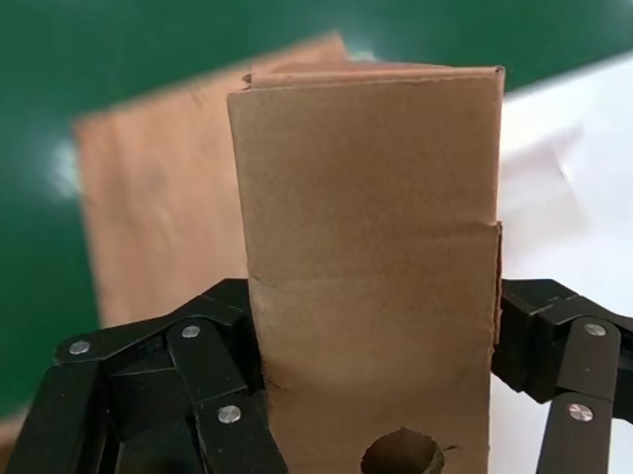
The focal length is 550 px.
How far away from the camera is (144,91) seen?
58.7cm

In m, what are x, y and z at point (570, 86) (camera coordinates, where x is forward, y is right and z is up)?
(0.510, 0.243, 0.145)

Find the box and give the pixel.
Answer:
(370, 269)

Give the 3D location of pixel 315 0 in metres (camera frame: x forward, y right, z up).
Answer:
(0.552, -0.001, 0.238)

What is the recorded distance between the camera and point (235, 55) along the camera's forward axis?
1.863 ft

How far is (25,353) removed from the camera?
0.621 m

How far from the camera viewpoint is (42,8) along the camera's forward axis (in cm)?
60.5

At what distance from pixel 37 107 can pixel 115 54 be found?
106 mm

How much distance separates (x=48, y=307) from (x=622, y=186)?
60.8cm

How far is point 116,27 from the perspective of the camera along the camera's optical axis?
590 mm

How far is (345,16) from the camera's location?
1.794 feet

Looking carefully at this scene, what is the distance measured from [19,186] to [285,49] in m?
0.328

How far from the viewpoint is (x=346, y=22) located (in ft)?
1.793

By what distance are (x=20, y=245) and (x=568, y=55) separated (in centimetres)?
60.4

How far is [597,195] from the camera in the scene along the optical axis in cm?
51.0
